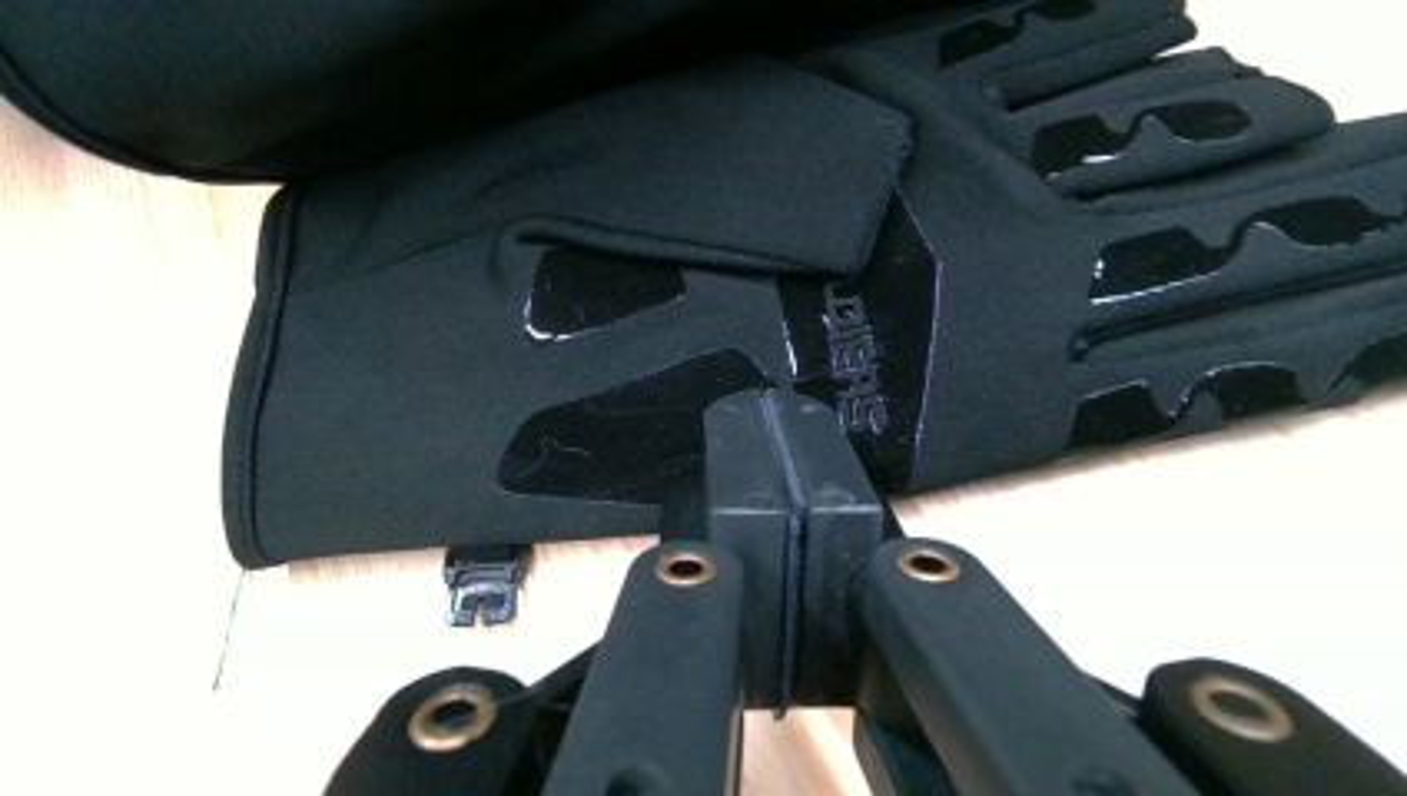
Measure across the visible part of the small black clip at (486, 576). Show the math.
True size ~ 1.3 cm
Edge pixels: (486, 548), (486, 625)
Size in the image = 625 - 548 = 77 px
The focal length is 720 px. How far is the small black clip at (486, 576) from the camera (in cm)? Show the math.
Distance from the camera = focal length * true size / size in the image = 720 * 1.3 / 77 = 12.2 cm
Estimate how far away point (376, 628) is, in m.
0.120
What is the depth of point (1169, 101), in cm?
13.1
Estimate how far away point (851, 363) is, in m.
0.114
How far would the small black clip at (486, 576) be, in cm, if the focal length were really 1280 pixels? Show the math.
Distance from the camera = focal length * true size / size in the image = 1280 * 1.3 / 77 = 21.6 cm
